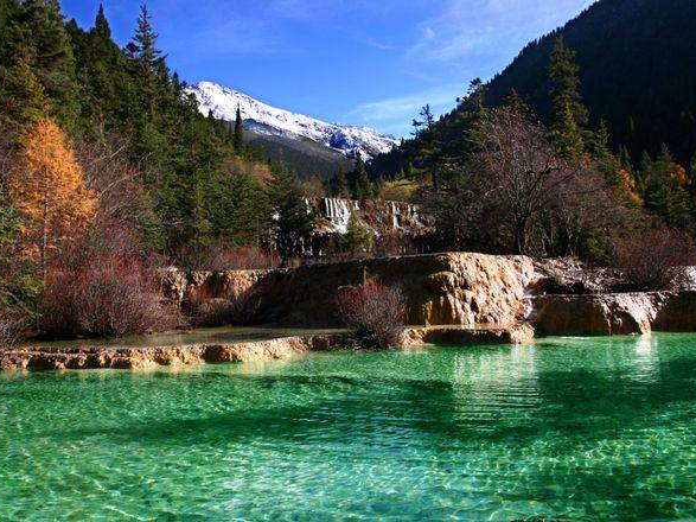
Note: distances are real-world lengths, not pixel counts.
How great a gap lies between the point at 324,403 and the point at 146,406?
252cm

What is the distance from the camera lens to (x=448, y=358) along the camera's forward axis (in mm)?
13020

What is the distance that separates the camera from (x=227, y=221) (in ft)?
124

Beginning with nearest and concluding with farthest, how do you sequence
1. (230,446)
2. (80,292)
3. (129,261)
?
(230,446) → (80,292) → (129,261)

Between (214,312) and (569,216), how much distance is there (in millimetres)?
15559

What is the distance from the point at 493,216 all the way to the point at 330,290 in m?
10.5

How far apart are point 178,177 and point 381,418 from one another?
33952 mm

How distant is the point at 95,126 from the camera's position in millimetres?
32772

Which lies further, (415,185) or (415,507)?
(415,185)

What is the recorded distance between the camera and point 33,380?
11.3 meters

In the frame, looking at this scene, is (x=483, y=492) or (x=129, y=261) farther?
(x=129, y=261)

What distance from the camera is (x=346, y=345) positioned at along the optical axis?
15.2 m

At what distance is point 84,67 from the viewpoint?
4324 centimetres

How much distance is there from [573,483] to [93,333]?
47.1ft

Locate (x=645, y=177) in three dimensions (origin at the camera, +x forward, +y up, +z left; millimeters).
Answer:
(69420, 9305, -33118)

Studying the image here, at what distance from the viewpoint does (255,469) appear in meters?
5.78

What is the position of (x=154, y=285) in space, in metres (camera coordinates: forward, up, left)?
(21.04, -0.83, 6.59)

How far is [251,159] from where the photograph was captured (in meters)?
70.7

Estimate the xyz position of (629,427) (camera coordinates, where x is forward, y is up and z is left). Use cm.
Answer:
(690, -184, -311)

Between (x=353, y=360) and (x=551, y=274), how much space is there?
35.7 feet

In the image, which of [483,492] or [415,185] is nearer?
[483,492]

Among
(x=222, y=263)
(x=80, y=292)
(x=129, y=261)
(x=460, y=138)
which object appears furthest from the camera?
(x=460, y=138)

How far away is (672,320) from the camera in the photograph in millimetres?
17679
